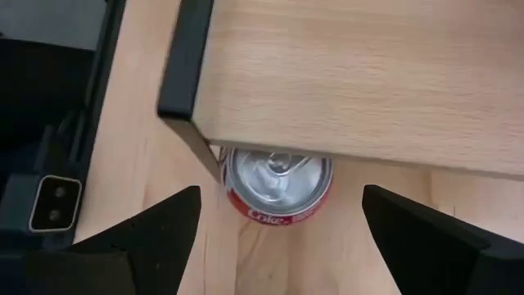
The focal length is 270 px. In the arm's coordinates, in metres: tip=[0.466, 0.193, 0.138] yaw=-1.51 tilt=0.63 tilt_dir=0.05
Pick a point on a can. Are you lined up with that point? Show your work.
Can: at (277, 183)
Spot straight below the gripper: (279, 198)
Offset right in the image ≈ -0.002 m
Offset up in the image ≈ 0.007 m
Image right, in the arm's axes = (cos(yaw), sin(yaw)) = (cos(-1.51), sin(-1.51)) = (0.061, -0.998)
Image up, in the arm's axes = (-sin(yaw), cos(yaw)) = (0.998, 0.061)
Move = offset right * image right + offset up * image up = -0.002 * (0.061, -0.998) + 0.007 * (0.998, 0.061) = (0.007, 0.002) m
New position = tip + move = (0.466, 0.193) + (0.007, 0.002) = (0.473, 0.195) m
Length of the move = sqrt(0.007^2 + 0.002^2) = 0.007 m
Lined up (within 0.02 m)? 0.007 < 0.02, so yes
